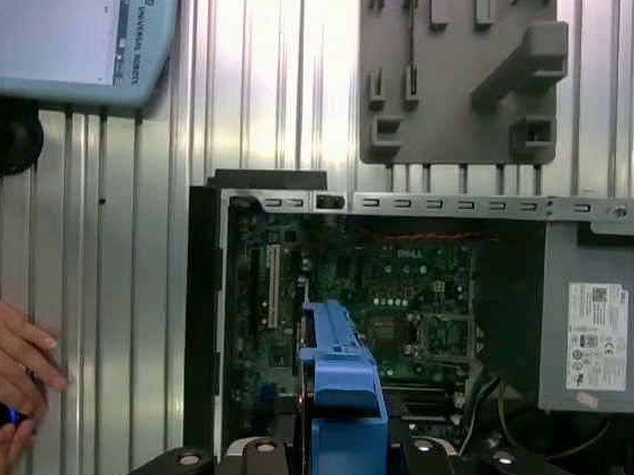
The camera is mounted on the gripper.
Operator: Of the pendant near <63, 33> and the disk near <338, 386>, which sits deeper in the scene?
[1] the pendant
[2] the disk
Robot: 1
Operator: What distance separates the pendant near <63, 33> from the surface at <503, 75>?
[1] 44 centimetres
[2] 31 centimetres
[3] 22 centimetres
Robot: 1
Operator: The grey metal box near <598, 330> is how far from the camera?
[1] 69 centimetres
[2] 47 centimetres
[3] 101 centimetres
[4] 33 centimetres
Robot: 4
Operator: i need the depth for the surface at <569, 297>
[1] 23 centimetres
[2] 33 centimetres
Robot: 2
